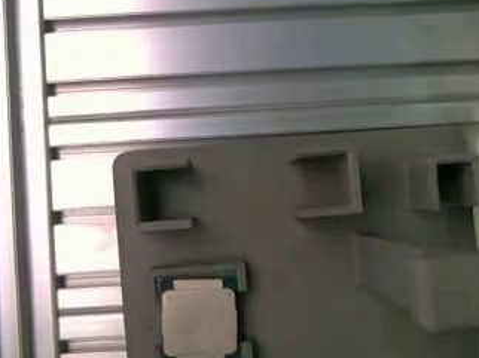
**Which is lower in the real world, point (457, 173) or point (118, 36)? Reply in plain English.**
Of point (457, 173) and point (118, 36), point (118, 36) is lower.

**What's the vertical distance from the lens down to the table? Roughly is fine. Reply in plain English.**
The camera is 37 cm above the table.

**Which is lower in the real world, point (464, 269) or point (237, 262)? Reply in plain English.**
The one that's lower is point (237, 262).

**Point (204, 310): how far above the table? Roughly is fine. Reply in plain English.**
Point (204, 310) is 2 cm above the table.

